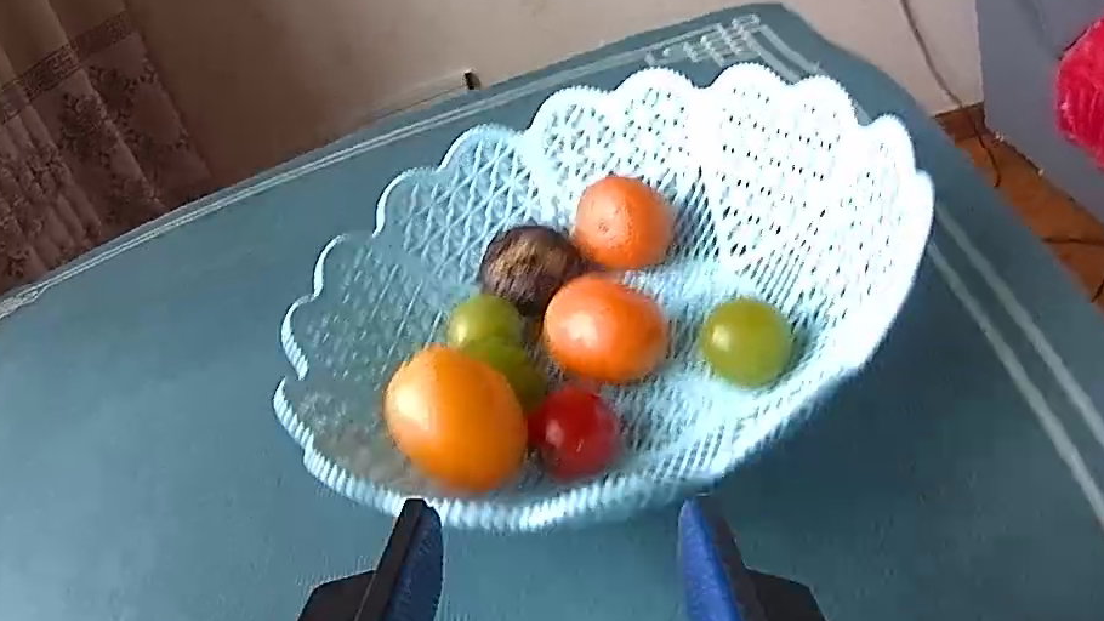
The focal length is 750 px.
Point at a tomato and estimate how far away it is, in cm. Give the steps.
Location: (576, 433)
Endpoints: (540, 456), (610, 409)
Size in pixels = √((610 − 540)² + (456 − 409)²) = 84 px
Physical size ≈ 2.5 cm
Distance = focal length × physical size / size in pixels = 750 × 2.5 / 84 = 22.3 cm
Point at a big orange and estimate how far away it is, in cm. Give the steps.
Location: (455, 416)
Endpoints: (389, 384), (524, 452)
Size in pixels = √((524 − 389)² + (452 − 384)²) = 151 px
Physical size ≈ 4.3 cm
Distance = focal length × physical size / size in pixels = 750 × 4.3 / 151 = 21.4 cm
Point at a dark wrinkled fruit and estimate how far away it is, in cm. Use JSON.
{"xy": [529, 257], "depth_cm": 28.4}
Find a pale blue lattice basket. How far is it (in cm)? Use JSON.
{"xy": [806, 208], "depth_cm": 26.3}
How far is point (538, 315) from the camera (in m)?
0.287
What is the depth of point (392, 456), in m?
0.215
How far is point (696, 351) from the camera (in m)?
0.253
